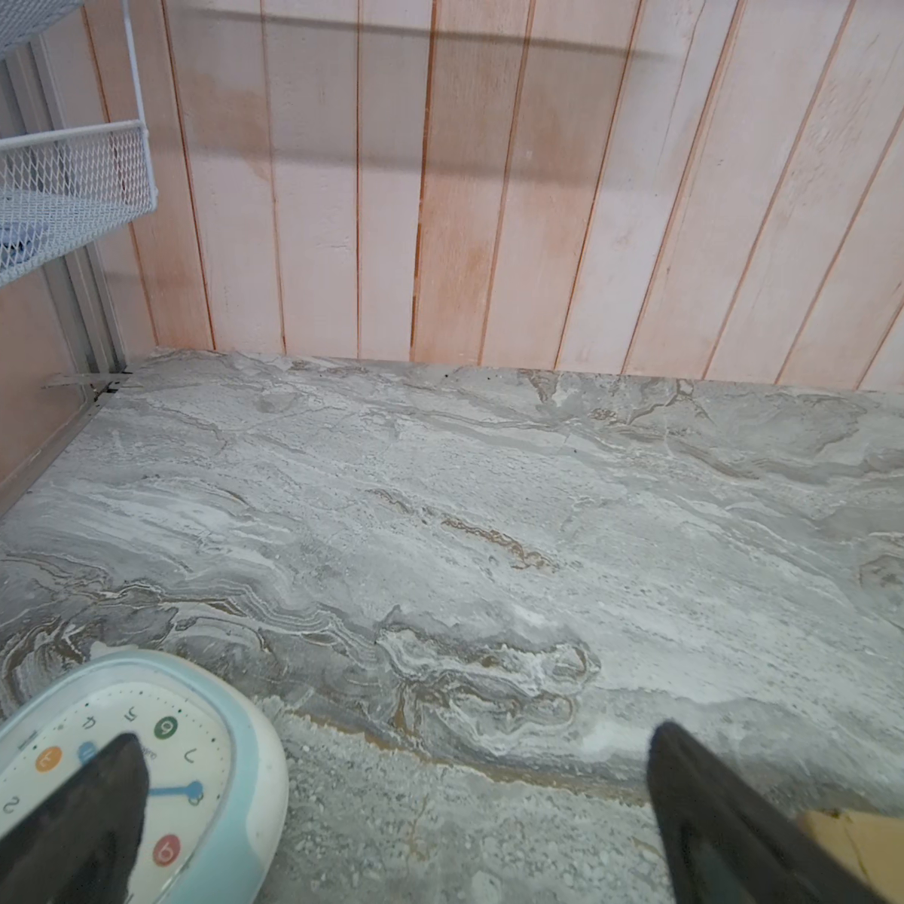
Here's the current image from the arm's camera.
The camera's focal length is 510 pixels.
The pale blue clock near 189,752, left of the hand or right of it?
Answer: left
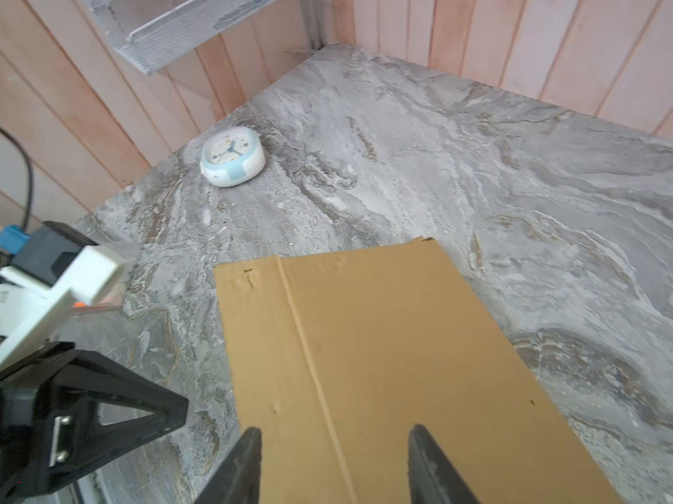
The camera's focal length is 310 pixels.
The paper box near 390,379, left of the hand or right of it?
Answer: right
